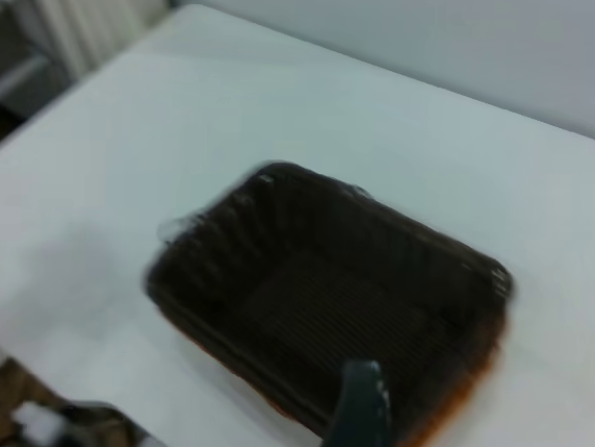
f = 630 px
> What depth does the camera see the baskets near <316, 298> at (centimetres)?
69.5 centimeters
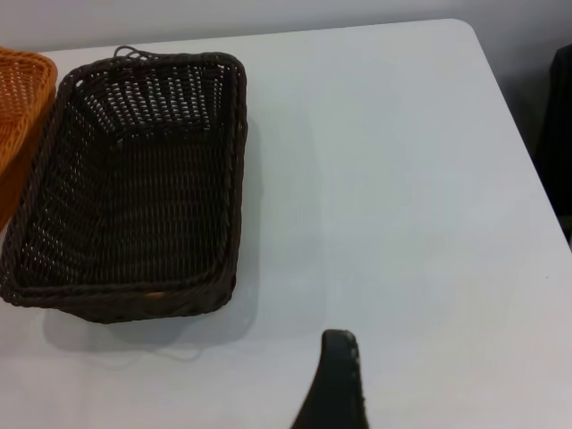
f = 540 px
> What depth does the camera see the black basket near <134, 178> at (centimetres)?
57.8 centimeters
